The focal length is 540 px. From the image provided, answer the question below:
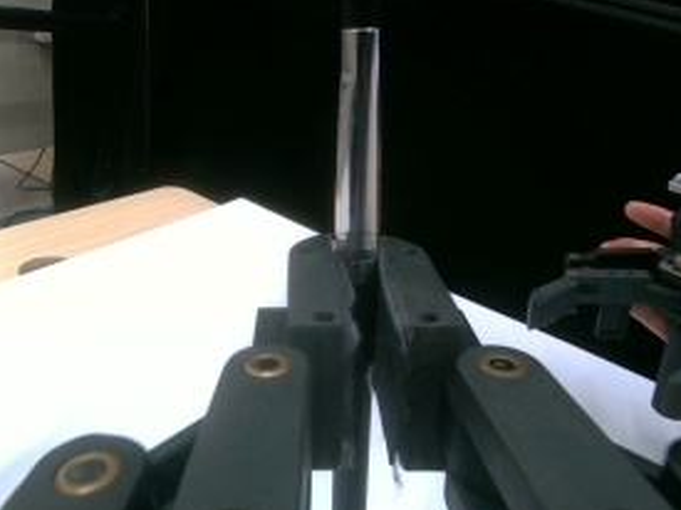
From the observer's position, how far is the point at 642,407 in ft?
1.533

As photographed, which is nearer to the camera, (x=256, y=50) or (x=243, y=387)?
(x=243, y=387)

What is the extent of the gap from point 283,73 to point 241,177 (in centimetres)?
30.6

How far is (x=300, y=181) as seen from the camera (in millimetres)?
1371

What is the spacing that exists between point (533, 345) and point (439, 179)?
72.3cm

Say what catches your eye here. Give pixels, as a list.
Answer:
- black makeup brush [355, 137]

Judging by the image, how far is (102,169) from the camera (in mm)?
1435

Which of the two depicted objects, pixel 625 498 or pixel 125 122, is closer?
pixel 625 498

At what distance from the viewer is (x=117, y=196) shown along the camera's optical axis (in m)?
1.509

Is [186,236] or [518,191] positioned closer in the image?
[186,236]

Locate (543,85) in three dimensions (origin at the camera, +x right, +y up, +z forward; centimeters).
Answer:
(38.6, 32.5, 104.8)

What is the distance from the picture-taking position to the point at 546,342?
1.704 feet

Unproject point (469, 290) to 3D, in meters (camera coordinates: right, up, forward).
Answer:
(0.287, -0.080, 1.235)

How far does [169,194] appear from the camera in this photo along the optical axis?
2.128ft

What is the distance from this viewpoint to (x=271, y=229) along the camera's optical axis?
59.1cm

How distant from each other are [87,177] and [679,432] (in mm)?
1406

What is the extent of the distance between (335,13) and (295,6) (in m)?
0.108

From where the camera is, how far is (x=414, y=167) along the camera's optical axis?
3.954 feet
